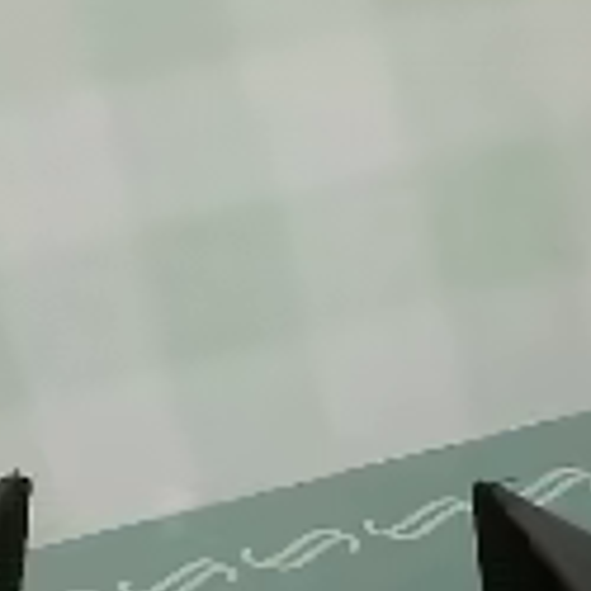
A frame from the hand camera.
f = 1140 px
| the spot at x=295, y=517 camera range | 31.0 centimetres. |
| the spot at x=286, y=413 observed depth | 30.9 centimetres. |
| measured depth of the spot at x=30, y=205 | 30.4 centimetres. |
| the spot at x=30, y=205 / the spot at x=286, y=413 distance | 8.9 centimetres. |
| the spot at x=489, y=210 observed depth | 31.2 centimetres. |
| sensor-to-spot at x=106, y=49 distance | 30.5 centimetres. |
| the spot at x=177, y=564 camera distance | 30.8 centimetres. |
